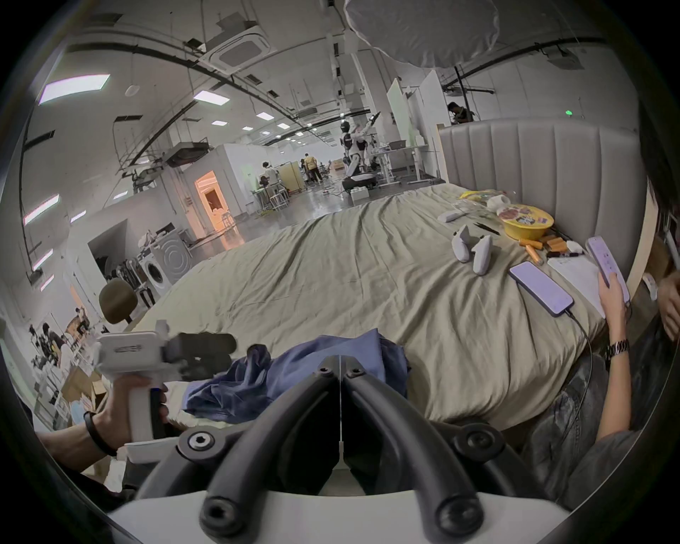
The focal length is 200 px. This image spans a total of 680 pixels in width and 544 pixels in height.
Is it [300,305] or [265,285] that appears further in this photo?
[265,285]

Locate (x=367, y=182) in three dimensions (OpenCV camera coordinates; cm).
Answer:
(54.3, -178.8, 373.2)

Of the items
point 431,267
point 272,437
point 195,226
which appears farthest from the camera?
point 195,226

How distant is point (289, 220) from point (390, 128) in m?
3.78

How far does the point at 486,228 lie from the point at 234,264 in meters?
1.09

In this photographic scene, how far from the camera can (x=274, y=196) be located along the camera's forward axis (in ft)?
18.08

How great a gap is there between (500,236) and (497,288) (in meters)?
0.24

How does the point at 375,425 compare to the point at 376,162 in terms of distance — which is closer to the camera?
the point at 375,425

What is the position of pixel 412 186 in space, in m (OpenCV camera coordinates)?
(1.301, -1.532, 3.251)

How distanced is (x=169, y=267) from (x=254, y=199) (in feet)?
16.78

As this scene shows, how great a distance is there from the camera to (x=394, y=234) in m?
0.67

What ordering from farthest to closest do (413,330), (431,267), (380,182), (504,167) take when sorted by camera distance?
(380,182) → (504,167) → (431,267) → (413,330)

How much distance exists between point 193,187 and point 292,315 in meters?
8.28

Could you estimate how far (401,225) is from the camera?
70.8cm

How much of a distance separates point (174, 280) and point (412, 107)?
4.99 meters

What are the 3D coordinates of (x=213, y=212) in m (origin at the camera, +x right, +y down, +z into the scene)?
(-4.755, -2.235, 6.368)

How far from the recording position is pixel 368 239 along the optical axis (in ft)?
2.25

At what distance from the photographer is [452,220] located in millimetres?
627

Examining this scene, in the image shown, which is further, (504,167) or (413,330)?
(504,167)

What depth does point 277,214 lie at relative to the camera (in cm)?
498.4

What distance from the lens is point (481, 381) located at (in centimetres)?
20.9

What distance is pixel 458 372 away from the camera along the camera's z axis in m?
0.23

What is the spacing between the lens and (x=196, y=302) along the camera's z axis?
69.6cm
